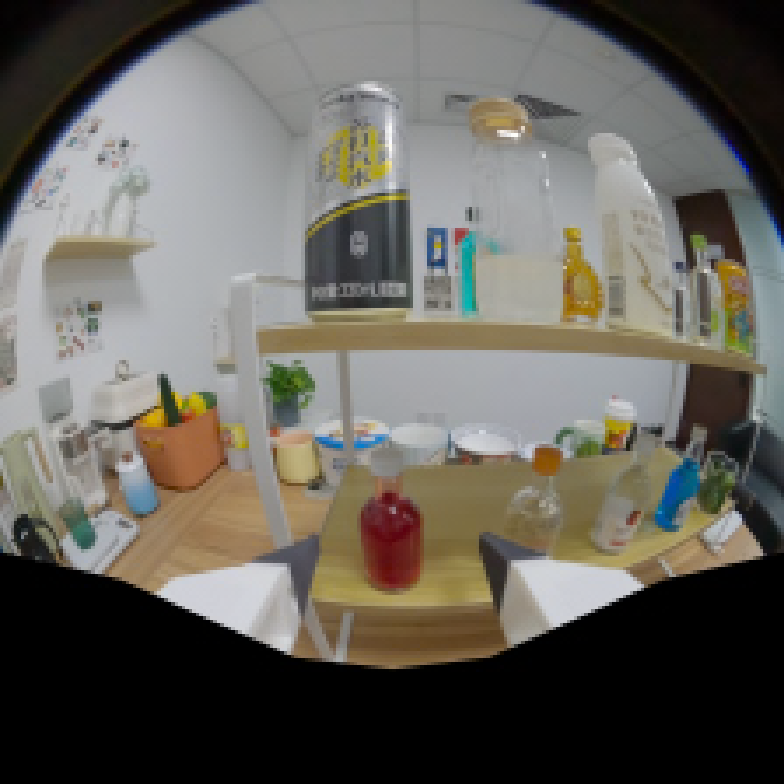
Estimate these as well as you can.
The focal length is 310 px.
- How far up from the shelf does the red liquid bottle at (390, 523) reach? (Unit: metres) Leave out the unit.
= 0.099
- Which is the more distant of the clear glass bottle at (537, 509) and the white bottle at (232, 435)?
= white bottle
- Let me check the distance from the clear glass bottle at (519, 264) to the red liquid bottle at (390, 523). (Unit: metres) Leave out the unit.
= 0.149
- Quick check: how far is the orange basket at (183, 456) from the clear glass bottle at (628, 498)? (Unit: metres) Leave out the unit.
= 0.681
